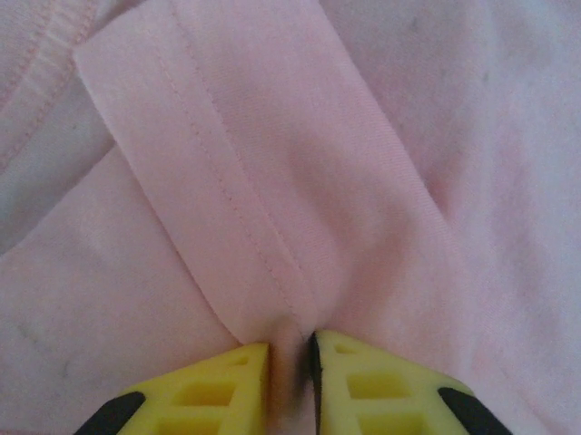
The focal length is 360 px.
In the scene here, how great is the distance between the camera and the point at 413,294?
0.308 ft

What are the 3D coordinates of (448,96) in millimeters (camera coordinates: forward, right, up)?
(97, 45, 33)

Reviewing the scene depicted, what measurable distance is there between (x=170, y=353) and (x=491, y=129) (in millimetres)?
105

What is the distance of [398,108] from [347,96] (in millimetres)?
16

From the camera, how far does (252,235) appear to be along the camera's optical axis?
88 mm

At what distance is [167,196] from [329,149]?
42 millimetres

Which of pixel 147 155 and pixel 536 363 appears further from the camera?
pixel 536 363

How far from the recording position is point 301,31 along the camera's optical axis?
87 mm

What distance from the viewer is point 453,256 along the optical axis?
0.10 metres

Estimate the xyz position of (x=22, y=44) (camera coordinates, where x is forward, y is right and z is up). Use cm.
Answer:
(8.0, -6.0, 3.9)

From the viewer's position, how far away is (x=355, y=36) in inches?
3.62

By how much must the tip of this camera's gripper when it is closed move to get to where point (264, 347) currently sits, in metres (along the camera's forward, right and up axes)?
(-0.010, -0.006, 0.004)

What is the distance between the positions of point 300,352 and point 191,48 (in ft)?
0.26

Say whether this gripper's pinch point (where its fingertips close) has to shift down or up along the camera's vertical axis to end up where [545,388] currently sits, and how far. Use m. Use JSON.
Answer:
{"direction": "down", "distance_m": 0.018}

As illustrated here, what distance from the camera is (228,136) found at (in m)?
0.09

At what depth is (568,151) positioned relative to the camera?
10.7cm

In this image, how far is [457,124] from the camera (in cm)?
9.7

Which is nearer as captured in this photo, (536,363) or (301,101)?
(301,101)

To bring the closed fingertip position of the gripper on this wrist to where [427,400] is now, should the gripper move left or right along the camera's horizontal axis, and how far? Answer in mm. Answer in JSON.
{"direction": "right", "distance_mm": 23}

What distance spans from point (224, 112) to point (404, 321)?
2.80 inches

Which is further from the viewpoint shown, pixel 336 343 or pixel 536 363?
pixel 536 363

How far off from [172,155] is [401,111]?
0.201 feet

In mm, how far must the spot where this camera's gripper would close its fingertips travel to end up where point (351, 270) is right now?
26

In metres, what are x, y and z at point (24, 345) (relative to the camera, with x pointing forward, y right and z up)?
(0.085, -0.063, -0.031)

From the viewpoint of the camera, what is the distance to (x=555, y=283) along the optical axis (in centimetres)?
10.9
